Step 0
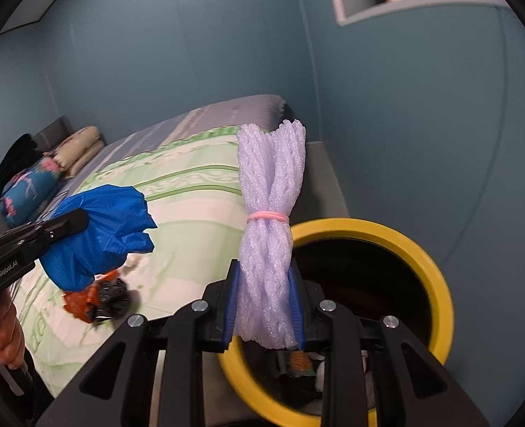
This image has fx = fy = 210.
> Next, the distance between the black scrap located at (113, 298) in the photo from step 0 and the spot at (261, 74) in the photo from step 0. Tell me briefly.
158 cm
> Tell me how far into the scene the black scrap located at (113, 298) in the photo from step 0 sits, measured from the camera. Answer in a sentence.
It's about 23 cm away.
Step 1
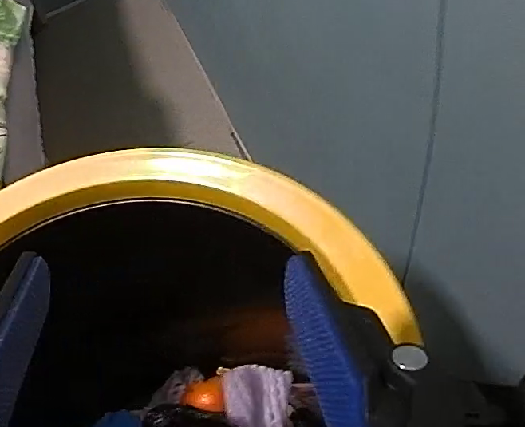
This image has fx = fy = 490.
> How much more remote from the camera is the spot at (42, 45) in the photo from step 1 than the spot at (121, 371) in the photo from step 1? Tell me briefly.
Just about 102 cm.
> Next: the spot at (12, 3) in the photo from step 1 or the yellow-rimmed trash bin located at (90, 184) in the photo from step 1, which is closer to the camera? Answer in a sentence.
The yellow-rimmed trash bin located at (90, 184) in the photo from step 1 is the nearer one.
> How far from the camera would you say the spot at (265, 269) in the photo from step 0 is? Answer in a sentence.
The camera is 11 cm from the spot at (265, 269) in the photo from step 0.
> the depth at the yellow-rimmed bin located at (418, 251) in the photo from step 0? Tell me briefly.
Roughly 22 cm.
